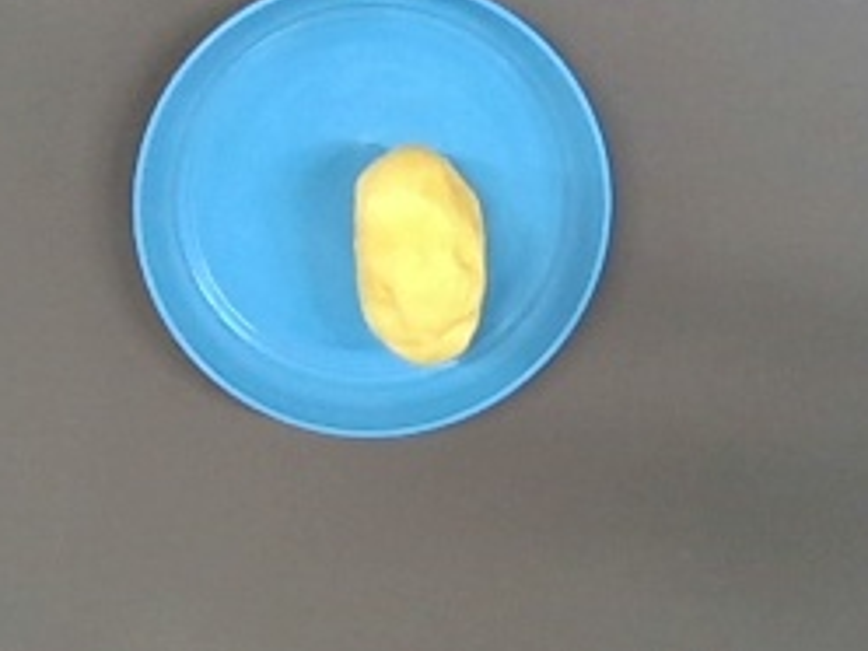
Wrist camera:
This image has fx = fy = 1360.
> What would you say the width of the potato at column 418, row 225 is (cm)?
5.0cm.
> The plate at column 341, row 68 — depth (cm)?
56.3cm.
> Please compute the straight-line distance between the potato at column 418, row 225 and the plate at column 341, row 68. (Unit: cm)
8.0cm.
